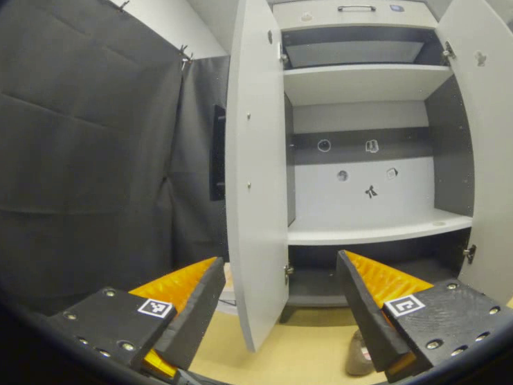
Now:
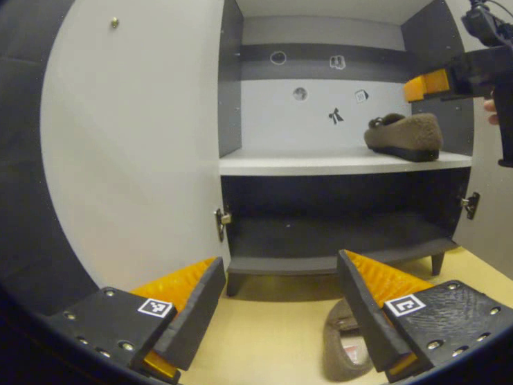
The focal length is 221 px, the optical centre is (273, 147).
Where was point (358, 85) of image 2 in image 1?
[389, 164]
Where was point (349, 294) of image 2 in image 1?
on the gripper
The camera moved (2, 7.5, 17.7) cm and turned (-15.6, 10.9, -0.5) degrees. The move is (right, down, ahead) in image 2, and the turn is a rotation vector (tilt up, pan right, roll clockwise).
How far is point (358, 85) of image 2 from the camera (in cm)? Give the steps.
In image 1: (389, 164)
Lens distortion: too large to triangulate
Depth ≈ 63.8 cm
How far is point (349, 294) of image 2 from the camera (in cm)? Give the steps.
In image 1: it moves with the camera, so can't triangulate
Depth ≈ 9.9 cm
